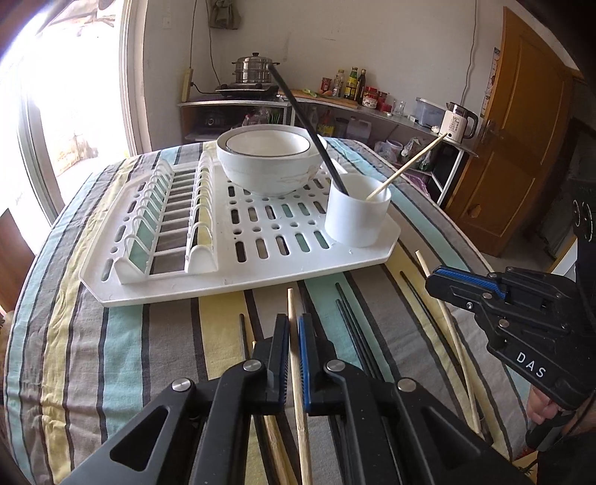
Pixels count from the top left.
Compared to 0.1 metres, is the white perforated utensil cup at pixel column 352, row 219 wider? No.
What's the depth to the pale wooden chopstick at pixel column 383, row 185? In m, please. 0.24 metres.
